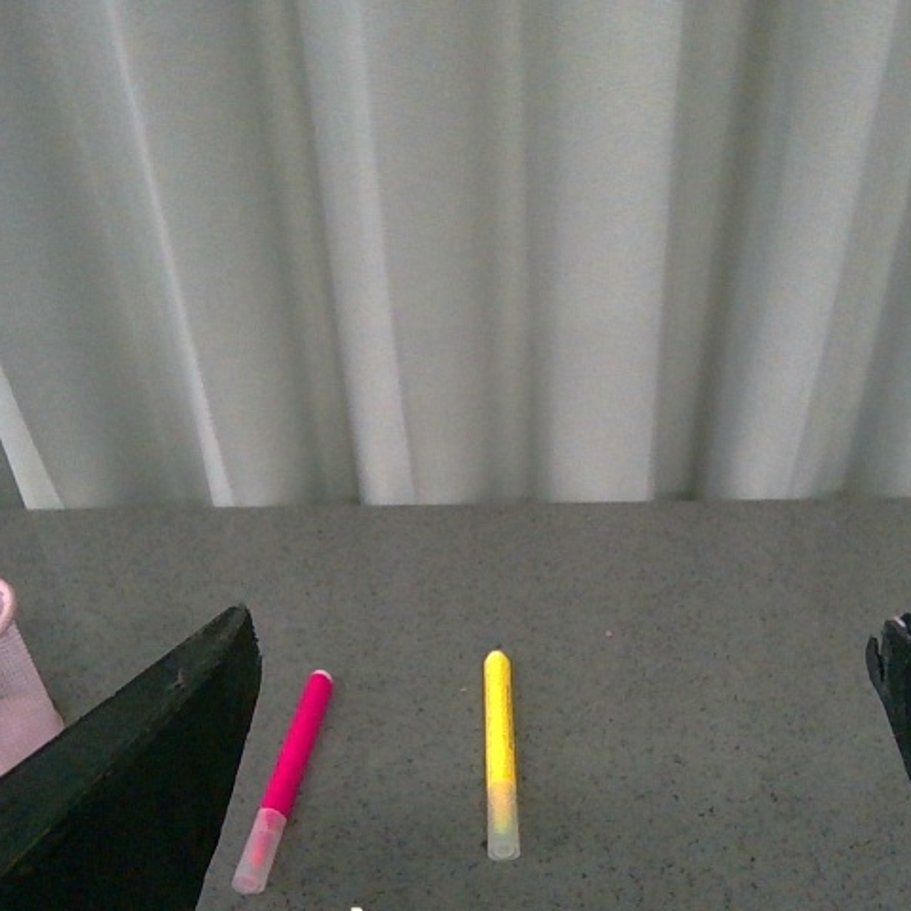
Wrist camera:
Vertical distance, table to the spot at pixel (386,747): 0.0 inches
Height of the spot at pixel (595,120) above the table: 11.7 inches
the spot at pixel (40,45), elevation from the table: 13.8 inches
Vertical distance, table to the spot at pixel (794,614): 0.0 inches
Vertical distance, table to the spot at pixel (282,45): 13.6 inches
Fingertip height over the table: 10.7 inches
